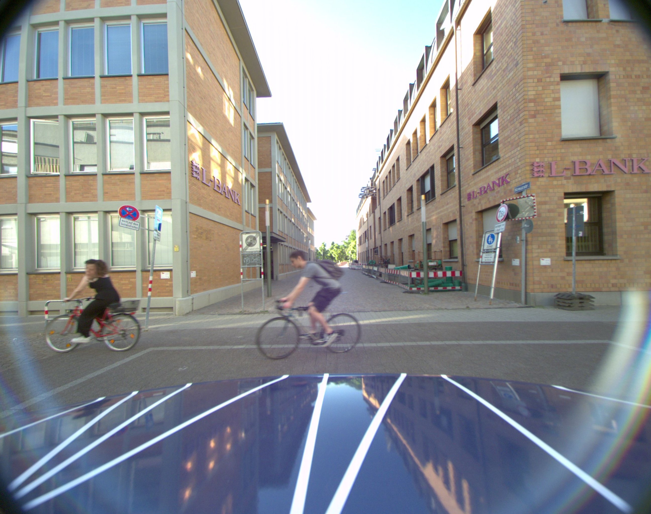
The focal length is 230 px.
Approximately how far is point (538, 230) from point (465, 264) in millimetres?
3729

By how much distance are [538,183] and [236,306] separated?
11.1 meters

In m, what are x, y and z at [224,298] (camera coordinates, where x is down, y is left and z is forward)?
(1.68, 4.43, 9.89)

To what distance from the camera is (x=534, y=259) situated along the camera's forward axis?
7102 mm

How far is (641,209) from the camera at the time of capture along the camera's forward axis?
701cm

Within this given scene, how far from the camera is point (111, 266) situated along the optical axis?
24.9 feet

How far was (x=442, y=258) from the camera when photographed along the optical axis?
1151cm

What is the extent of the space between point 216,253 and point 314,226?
168 ft

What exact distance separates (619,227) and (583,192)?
60.3 inches

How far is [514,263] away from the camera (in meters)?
7.68

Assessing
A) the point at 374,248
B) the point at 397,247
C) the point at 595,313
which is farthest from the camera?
the point at 374,248

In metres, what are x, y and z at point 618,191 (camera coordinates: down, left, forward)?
(-2.09, -8.98, 7.04)

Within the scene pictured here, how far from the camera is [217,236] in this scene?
32.9ft

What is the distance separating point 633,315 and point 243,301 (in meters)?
13.0

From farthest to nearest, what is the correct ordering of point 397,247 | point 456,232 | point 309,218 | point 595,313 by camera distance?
point 309,218 → point 397,247 → point 456,232 → point 595,313

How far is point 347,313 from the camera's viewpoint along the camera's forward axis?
3.47 metres

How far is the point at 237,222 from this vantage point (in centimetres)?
1216

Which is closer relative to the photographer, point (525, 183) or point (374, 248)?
point (525, 183)

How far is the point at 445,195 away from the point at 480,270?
574cm

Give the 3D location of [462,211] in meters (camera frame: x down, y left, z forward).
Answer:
(-2.23, -6.27, 10.60)

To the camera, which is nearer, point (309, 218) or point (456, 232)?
point (456, 232)

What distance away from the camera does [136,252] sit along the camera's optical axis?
24.3ft
